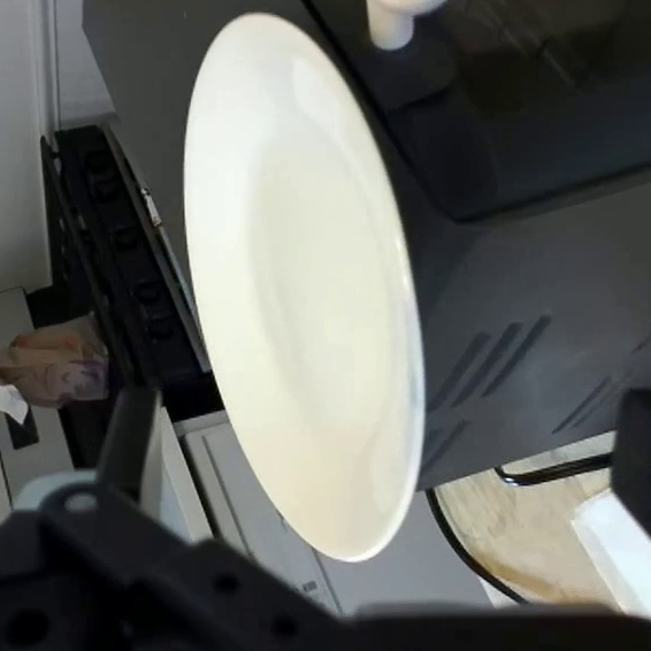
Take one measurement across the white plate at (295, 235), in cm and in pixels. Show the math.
Real size ≈ 17.1 cm
Edge pixels: (251, 15), (356, 560)
Size in the image = √((356 − 251)² + (560 − 15)²) = 555 px
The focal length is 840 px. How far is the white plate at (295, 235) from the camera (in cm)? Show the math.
Distance = focal length × real size / size in the image = 840 × 17.1 / 555 = 25.9 cm
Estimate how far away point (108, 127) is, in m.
1.992
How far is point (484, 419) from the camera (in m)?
0.314
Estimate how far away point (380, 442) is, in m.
0.248
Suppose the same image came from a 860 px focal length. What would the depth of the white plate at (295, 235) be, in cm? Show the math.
Distance = focal length × real size / size in the image = 860 × 17.1 / 555 = 26.5 cm
